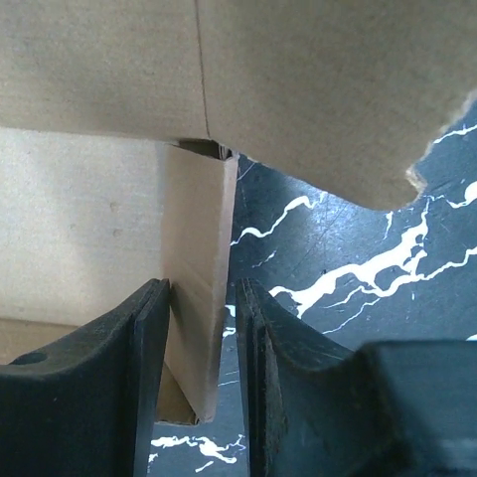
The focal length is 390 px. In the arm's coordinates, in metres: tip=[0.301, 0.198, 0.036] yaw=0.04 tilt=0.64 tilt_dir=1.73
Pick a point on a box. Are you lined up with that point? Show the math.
Box: pixel (60, 186)
Spot straight below the gripper: (200, 286)
Error right in the picture ≈ -0.060 m
Error up in the picture ≈ 0.035 m
Picture right, in the arm's axes = (cos(yaw), sin(yaw)) = (cos(0.04), sin(0.04)) = (0.999, 0.040)
Picture up, in the arm's axes = (-sin(yaw), cos(yaw)) = (-0.040, 0.999)
Move = error right × picture right + error up × picture up = -0.060 × (0.999, 0.040) + 0.035 × (-0.040, 0.999) = (-0.061, 0.033) m
New position = tip + move = (0.301, 0.198) + (-0.061, 0.033) = (0.240, 0.231) m
Length of the move = √((-0.061)² + 0.033²) = 0.069 m
Lined up (within 0.02 m)? 0.069 ≥ 0.02, so no
